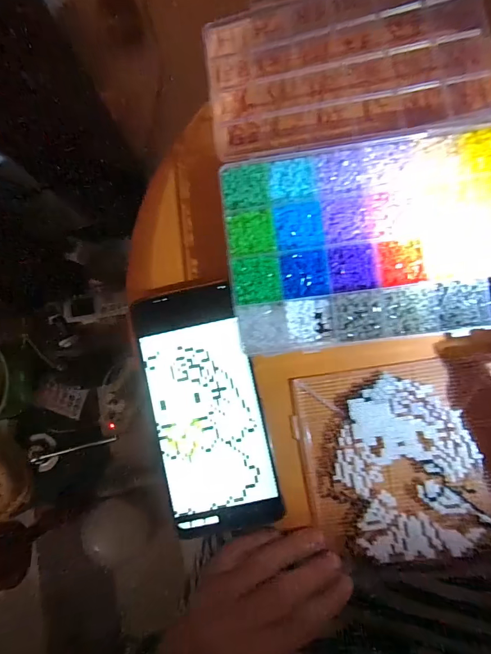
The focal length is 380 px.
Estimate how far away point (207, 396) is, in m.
0.258
